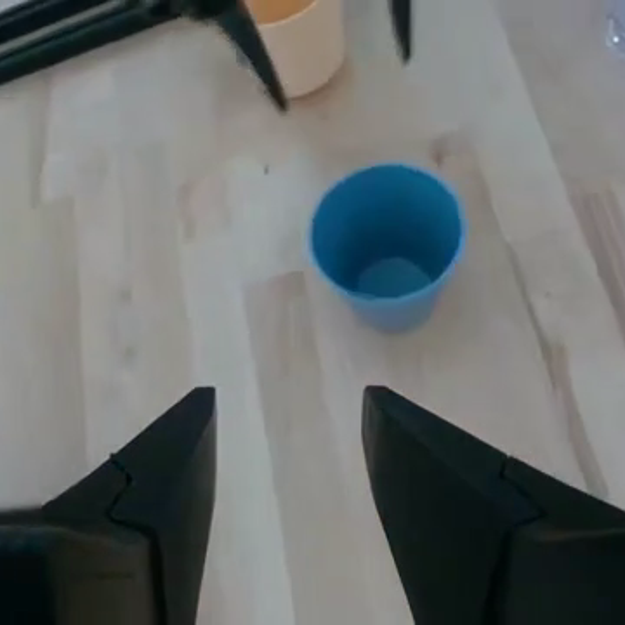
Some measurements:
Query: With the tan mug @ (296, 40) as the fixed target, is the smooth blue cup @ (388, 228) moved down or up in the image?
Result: up
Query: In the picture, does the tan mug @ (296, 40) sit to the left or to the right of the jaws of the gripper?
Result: right
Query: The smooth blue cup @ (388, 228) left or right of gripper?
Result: right
